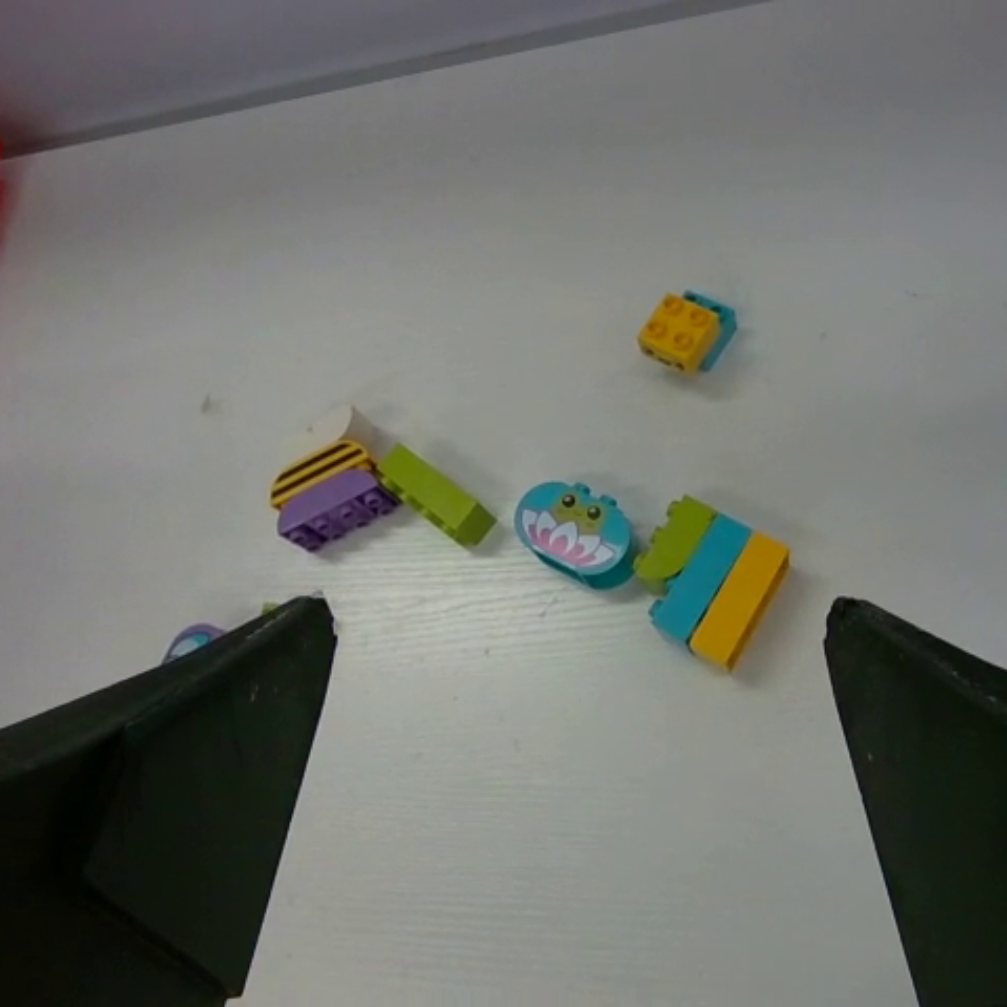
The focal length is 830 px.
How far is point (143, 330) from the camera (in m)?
0.572
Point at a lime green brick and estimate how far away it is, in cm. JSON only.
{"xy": [435, 494], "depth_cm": 44.1}
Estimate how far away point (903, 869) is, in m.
0.113
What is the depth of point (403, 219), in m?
0.552
